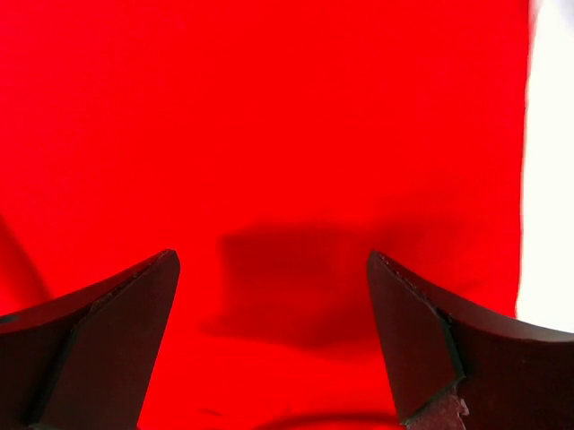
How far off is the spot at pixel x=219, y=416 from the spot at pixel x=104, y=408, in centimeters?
Roughly 15.4 cm.
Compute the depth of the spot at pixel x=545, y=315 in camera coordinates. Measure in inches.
The camera is 7.2 in from the spot at pixel x=545, y=315.
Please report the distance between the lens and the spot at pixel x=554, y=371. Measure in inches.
Looks like 1.9 in.
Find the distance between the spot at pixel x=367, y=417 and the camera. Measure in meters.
It's roughly 0.213 m from the lens.
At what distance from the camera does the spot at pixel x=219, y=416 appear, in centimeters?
Roughly 22.3 cm.
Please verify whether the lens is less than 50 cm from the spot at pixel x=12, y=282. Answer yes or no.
yes
